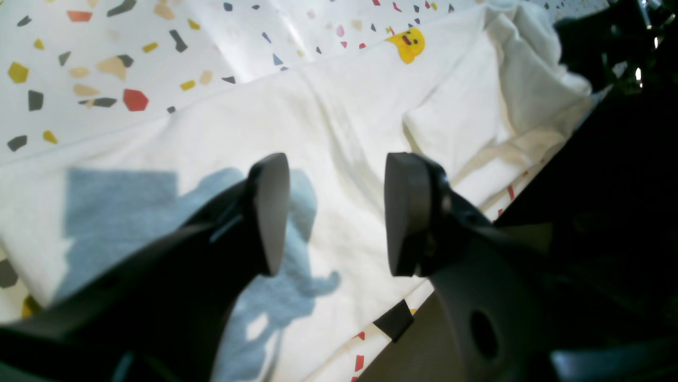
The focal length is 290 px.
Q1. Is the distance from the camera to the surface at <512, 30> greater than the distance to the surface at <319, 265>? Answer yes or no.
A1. Yes

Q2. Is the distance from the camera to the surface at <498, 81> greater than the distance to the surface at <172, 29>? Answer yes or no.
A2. Yes

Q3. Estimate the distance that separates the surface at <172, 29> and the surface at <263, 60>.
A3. 2.3 inches

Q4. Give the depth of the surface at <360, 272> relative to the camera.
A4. 8.2 inches

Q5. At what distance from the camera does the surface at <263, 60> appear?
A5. 8.3 inches

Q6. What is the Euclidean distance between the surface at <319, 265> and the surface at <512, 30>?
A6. 13.1 inches

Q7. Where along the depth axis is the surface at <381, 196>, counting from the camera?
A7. 8.8 inches

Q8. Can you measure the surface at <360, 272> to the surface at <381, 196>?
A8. 2.4 inches

